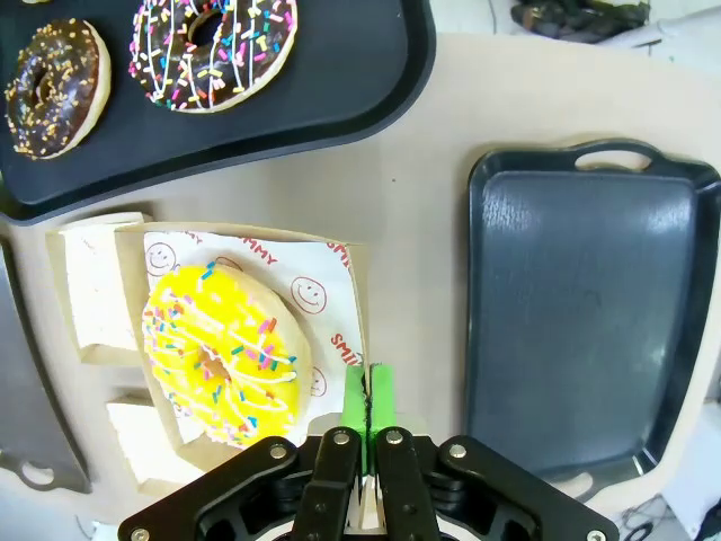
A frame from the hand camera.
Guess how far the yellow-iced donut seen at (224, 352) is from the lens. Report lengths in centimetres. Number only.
15.1
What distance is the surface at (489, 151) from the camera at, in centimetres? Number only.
29.1
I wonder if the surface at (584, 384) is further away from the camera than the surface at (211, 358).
yes
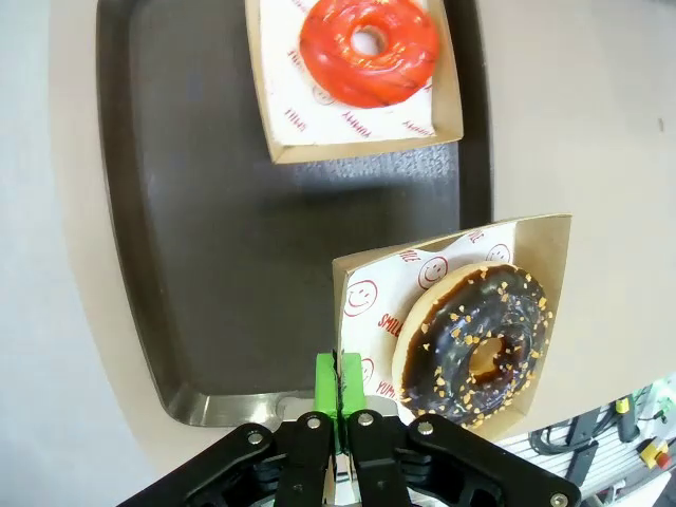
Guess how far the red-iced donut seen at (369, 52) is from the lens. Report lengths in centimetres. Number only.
23.6
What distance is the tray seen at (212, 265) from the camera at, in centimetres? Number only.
29.1
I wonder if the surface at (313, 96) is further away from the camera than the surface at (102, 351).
no
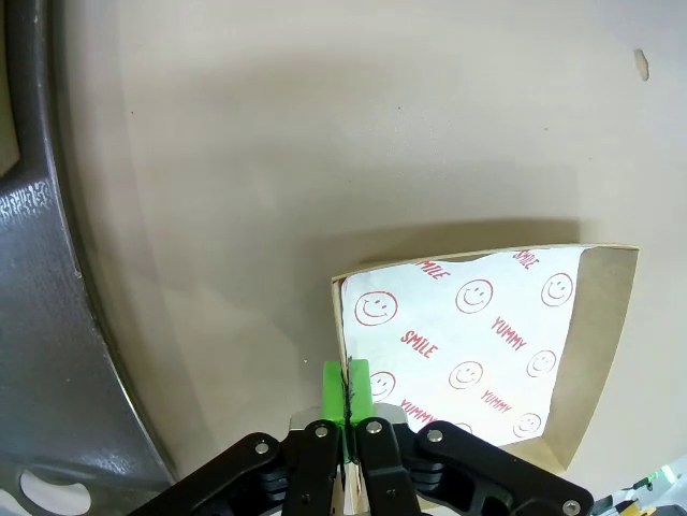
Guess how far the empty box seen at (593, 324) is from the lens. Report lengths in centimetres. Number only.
15.5
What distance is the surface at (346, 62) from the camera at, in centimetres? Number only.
12.8
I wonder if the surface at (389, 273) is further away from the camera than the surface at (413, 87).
yes
